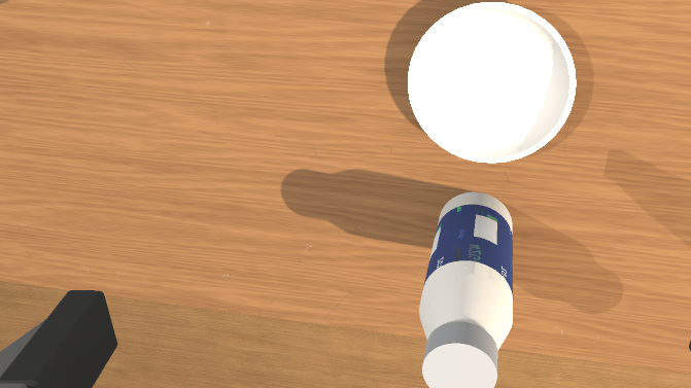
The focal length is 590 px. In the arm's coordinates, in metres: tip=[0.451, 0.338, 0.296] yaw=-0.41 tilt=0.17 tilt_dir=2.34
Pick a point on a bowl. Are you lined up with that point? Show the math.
Bowl: pixel (491, 82)
Going straight down, the gripper lands at: (471, 56)
Offset right in the picture ≈ 0.011 m
Offset up in the picture ≈ -0.014 m
Picture right, in the arm's axes = (cos(yaw), sin(yaw)) = (cos(-0.41), sin(-0.41)) = (0.917, -0.399)
Picture up, in the arm's axes = (-sin(yaw), cos(yaw)) = (0.399, 0.917)
Move = offset right * picture right + offset up * picture up = 0.011 * (0.917, -0.399) + (-0.014) * (0.399, 0.917) = (0.005, -0.017) m
Goal = tip + move = (0.451, 0.338) + (0.005, -0.017) = (0.456, 0.321) m
Length of the move = sqrt(0.005^2 + (-0.017)^2) = 0.018 m
Lined up (within 0.02 m)? 0.018 < 0.02, so yes
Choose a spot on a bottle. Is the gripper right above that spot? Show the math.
Bottle: pixel (468, 292)
Going straight down, the gripper lands at: (471, 56)
Offset right in the picture ≈ 0.009 m
Offset up in the picture ≈ -0.082 m
Picture right, in the arm's axes = (cos(yaw), sin(yaw)) = (cos(-0.41), sin(-0.41)) = (0.917, -0.399)
Picture up, in the arm's axes = (-sin(yaw), cos(yaw)) = (0.399, 0.917)
Move = offset right * picture right + offset up * picture up = 0.009 * (0.917, -0.399) + (-0.082) * (0.399, 0.917) = (-0.024, -0.079) m
Goal = tip + move = (0.451, 0.338) + (-0.024, -0.079) = (0.427, 0.259) m
Length of the move = sqrt((-0.024)^2 + (-0.079)^2) = 0.083 m
Lined up (within 0.02 m)? 0.083 >= 0.02, so no
